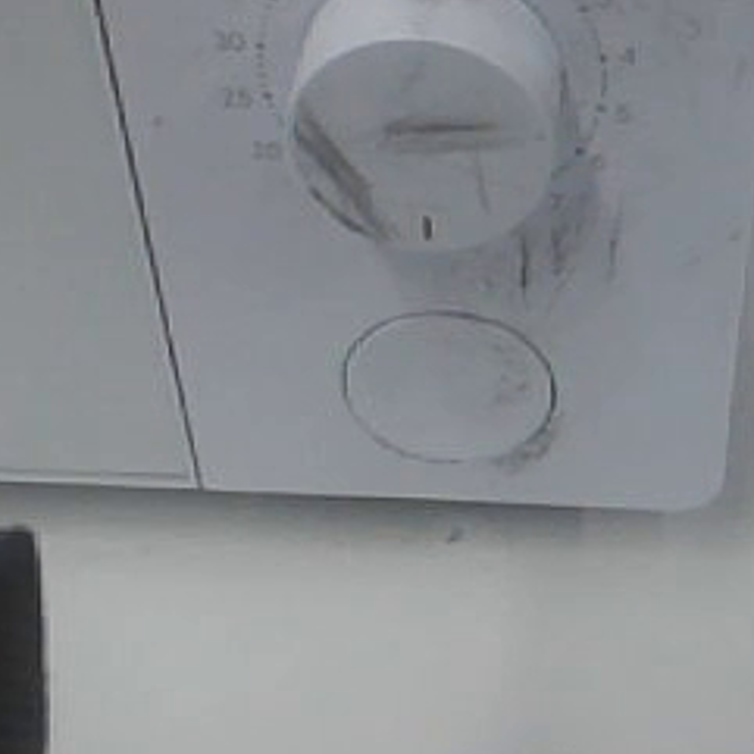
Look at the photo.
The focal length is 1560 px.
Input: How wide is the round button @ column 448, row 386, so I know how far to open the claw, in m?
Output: 0.034m
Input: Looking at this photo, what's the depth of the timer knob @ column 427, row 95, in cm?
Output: 20.1cm
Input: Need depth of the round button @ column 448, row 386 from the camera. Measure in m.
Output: 0.259m
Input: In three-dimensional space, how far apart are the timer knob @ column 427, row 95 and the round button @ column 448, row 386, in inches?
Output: 2.8in
